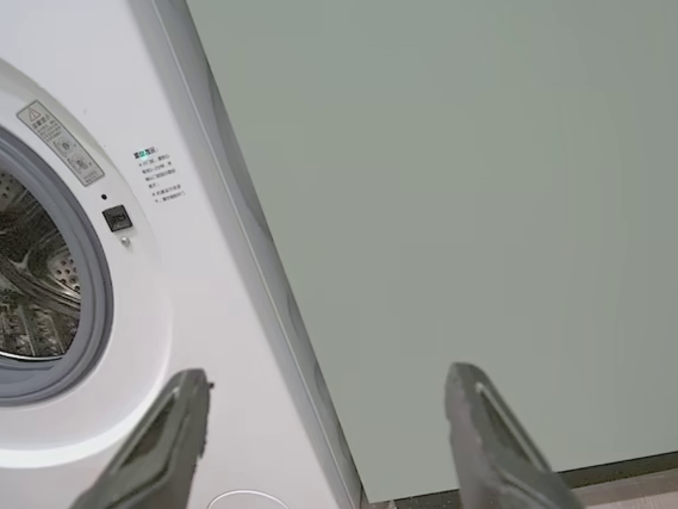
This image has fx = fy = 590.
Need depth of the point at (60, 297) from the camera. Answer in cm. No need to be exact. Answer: The point at (60, 297) sits about 68 cm away.
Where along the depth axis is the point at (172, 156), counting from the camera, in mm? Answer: The depth is 495 mm.
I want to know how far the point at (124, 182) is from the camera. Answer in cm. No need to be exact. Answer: The depth is 53 cm.
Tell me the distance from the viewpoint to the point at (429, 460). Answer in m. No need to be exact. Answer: Looks like 0.63 m.
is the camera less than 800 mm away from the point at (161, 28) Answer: Yep
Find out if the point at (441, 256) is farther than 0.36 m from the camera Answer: Yep
